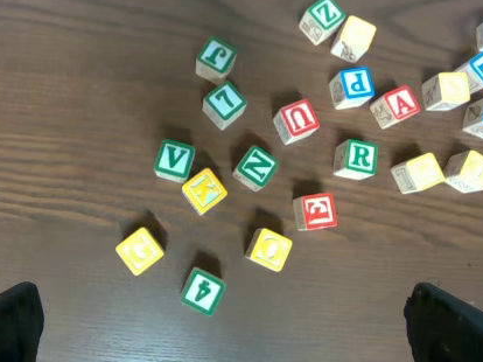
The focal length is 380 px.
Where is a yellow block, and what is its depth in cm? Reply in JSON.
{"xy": [270, 248], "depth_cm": 33.1}
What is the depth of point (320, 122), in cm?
38.8
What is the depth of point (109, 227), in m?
0.35
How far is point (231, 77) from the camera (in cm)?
38.8
